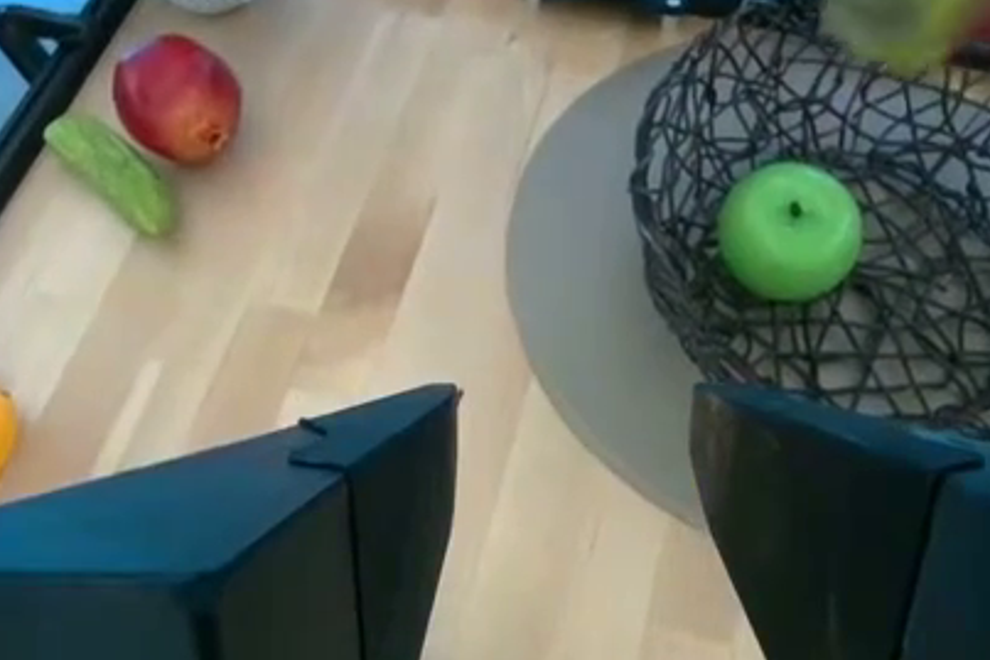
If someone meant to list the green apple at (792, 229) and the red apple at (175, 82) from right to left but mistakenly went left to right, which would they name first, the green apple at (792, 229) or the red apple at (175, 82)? the red apple
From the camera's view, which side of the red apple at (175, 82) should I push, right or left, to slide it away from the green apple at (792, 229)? right
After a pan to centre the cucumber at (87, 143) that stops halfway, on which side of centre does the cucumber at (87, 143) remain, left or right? left
